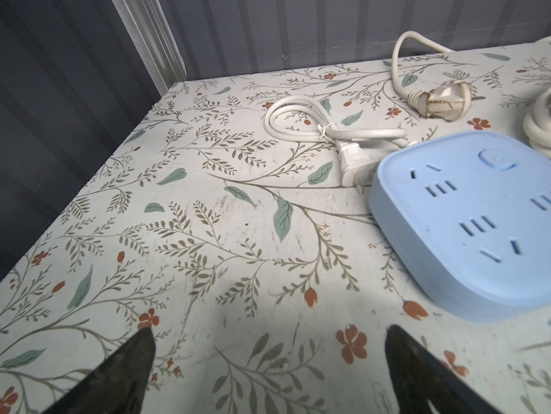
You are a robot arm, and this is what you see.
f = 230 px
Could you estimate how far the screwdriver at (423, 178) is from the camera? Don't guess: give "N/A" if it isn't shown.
N/A

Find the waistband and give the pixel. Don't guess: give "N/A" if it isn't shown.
N/A

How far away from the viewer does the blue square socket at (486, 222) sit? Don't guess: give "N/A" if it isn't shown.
The blue square socket at (486, 222) sits about 11.8 centimetres away.

